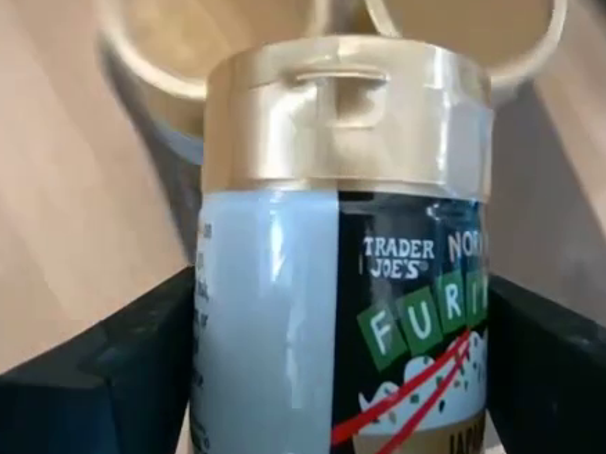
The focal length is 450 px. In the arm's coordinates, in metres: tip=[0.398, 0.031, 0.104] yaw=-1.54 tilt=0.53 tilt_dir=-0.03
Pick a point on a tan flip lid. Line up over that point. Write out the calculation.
Tan flip lid: pixel (350, 139)
Spot straight below the gripper: (333, 287)
Gap right in the image ≈ -0.002 m
Gap up in the image ≈ 0.023 m
Image right, in the arm's axes = (cos(yaw), sin(yaw)) = (cos(-1.54), sin(-1.54)) = (0.031, -1.000)
Image up, in the arm's axes = (-sin(yaw), cos(yaw)) = (1.000, 0.031)
Move = gap right * image right + gap up * image up = -0.002 * (0.031, -1.000) + 0.023 * (1.000, 0.031) = (0.023, 0.003) m
Goal = tip + move = (0.398, 0.031) + (0.023, 0.003) = (0.421, 0.034) m
Length of the move = sqrt(0.023^2 + 0.003^2) = 0.023 m
Already lined up (within 0.02 m)? 0.023 >= 0.02, so no
